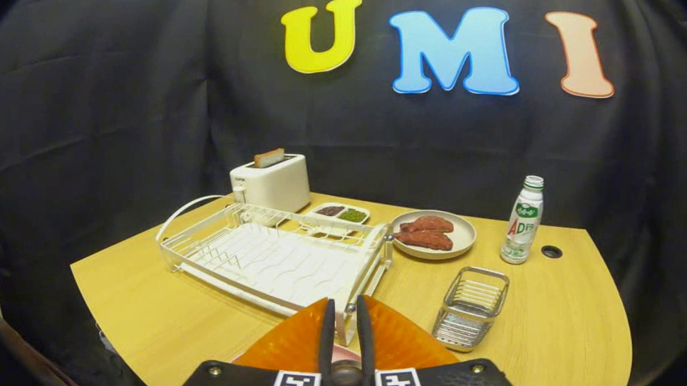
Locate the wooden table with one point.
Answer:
(559, 331)

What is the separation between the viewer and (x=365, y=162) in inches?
31.91

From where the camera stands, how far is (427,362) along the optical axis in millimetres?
73

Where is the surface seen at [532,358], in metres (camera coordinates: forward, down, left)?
(0.223, 0.247, -0.242)

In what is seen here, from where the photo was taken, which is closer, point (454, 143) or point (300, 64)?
point (454, 143)

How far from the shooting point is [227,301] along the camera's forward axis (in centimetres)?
40.1

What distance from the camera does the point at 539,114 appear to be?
0.535 meters

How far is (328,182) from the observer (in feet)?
2.910

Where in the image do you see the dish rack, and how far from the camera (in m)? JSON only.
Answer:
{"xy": [274, 259], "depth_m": 0.514}

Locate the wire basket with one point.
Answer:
(473, 308)

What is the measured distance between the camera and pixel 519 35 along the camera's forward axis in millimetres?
478

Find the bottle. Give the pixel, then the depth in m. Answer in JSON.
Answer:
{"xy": [522, 220], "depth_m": 0.427}

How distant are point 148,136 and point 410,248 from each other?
93.2 centimetres

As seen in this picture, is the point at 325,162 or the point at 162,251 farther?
the point at 325,162

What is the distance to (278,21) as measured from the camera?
766 mm

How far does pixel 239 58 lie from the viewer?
2.897ft

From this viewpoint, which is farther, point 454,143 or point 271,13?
point 271,13

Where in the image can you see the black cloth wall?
(98, 97)

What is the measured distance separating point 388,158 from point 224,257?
52.6cm

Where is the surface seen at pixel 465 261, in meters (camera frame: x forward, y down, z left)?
(0.497, 0.159, -0.244)

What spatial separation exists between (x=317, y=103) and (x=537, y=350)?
87.5cm

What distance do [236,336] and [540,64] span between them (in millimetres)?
903
